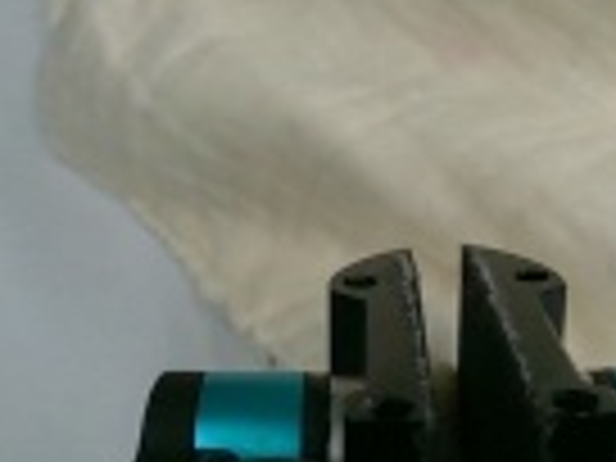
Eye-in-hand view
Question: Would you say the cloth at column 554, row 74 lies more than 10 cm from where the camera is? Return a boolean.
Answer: True

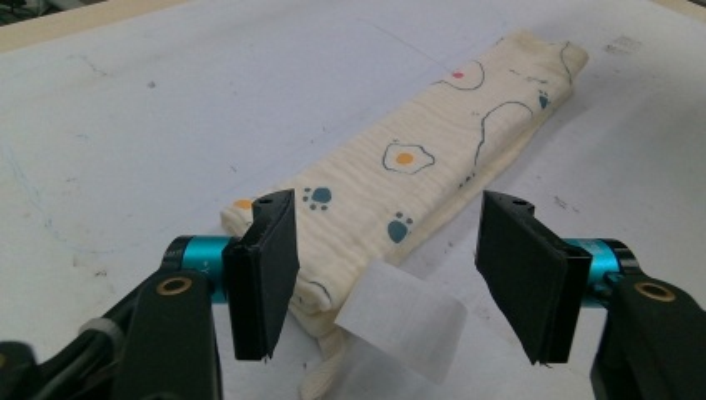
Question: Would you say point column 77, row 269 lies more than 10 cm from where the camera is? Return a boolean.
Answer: True

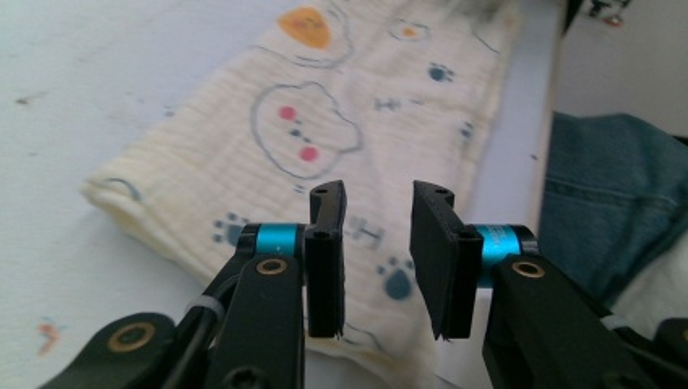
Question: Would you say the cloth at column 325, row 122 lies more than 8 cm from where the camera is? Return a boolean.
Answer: True

